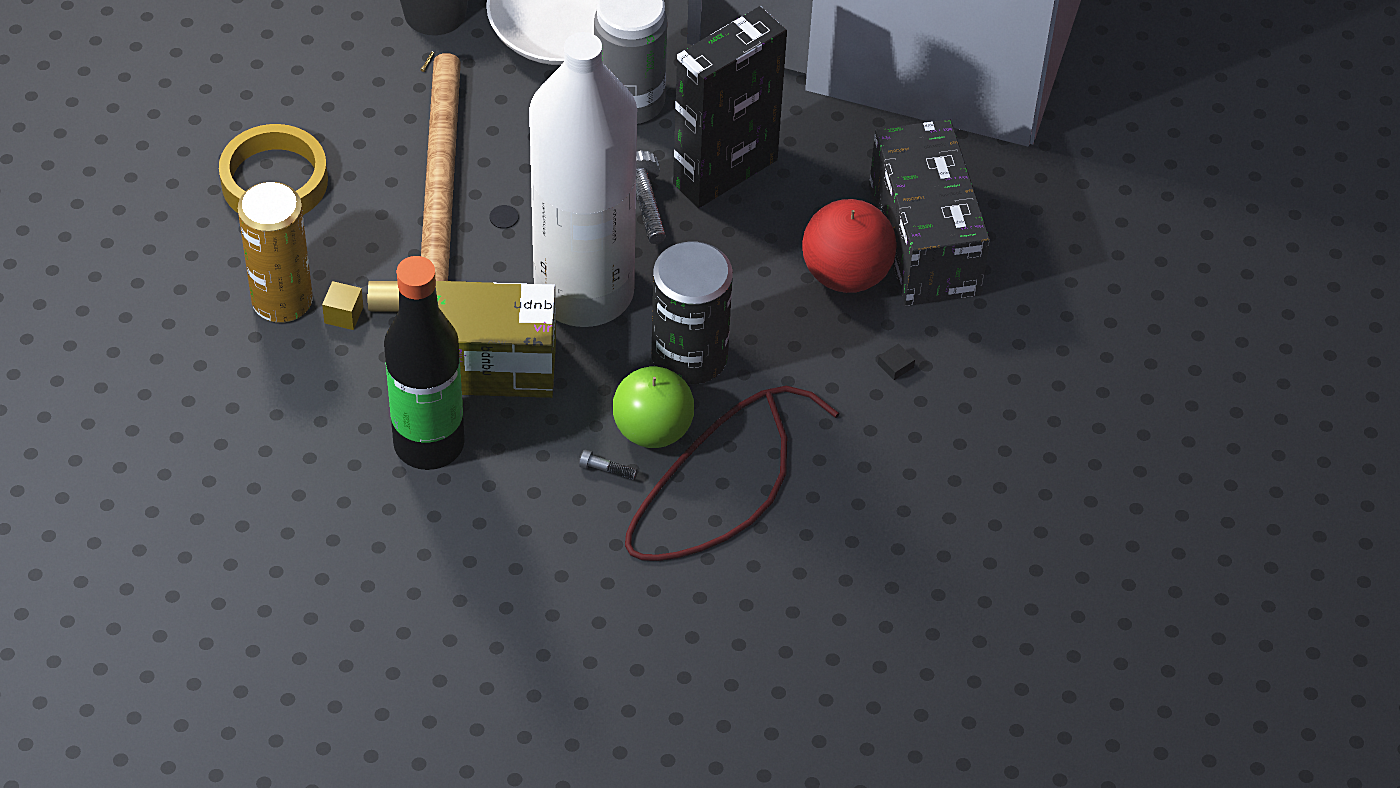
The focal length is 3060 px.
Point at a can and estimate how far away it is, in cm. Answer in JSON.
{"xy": [691, 311], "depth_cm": 253.3}
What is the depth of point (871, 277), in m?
2.645
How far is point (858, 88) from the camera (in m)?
2.799
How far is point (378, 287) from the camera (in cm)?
264.1
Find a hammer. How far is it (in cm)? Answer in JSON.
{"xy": [435, 181], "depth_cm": 271.4}
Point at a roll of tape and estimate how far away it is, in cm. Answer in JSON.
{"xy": [274, 141], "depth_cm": 275.5}
